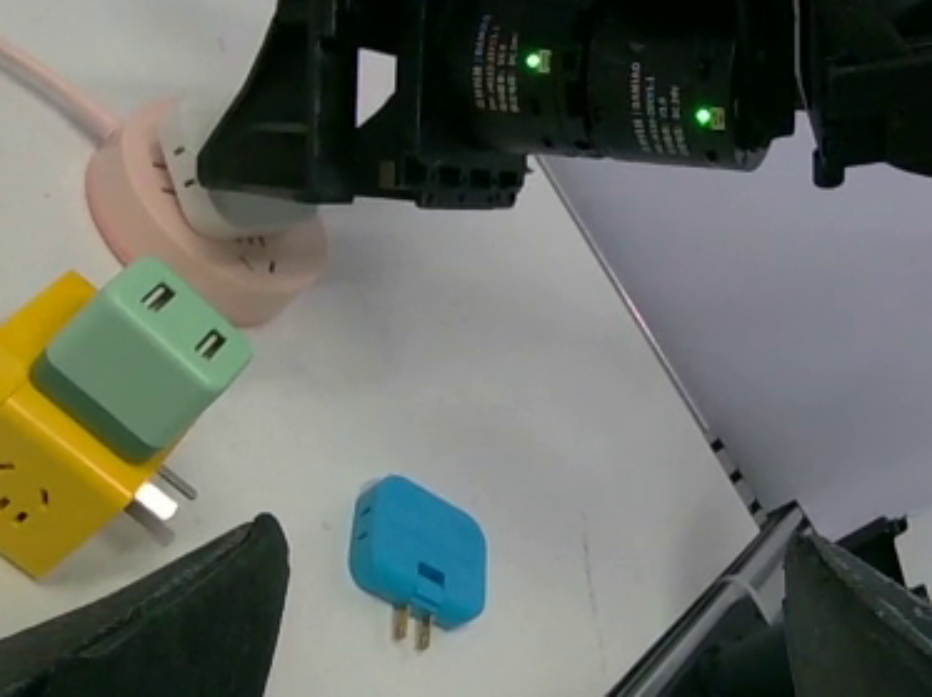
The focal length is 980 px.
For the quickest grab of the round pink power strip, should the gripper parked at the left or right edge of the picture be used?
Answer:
left
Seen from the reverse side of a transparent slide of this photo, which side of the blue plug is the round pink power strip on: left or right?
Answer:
right
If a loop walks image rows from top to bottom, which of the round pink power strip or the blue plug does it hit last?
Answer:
the blue plug
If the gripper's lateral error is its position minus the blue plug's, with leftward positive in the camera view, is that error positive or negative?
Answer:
negative
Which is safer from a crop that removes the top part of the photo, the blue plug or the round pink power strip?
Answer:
the blue plug
